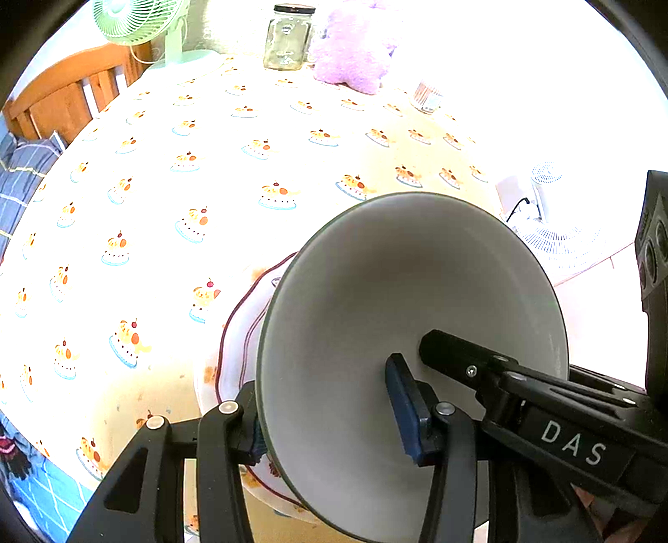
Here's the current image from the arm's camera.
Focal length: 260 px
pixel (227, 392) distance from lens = 5 in
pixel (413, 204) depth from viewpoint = 3 in
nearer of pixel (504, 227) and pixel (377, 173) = Pixel (504, 227)
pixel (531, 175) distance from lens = 17 in
